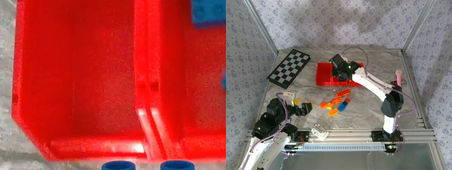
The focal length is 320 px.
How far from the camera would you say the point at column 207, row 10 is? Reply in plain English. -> The distance from the camera to the point at column 207, row 10 is 27.4 cm.
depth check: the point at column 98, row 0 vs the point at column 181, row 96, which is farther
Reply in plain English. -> From the camera's viewpoint, the farther of the point at column 98, row 0 and the point at column 181, row 96 is the point at column 98, row 0.
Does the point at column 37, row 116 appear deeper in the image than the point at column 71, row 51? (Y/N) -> N
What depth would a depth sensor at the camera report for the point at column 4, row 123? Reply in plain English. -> The point at column 4, row 123 sits 37.7 cm from the camera.
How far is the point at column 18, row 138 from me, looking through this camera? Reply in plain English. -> Seen from the camera, the point at column 18, row 138 lies at a depth of 36.5 cm.
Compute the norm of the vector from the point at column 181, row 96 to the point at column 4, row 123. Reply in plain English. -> In the real scene, the point at column 181, row 96 and the point at column 4, row 123 are separated by 21.5 cm, point to point.
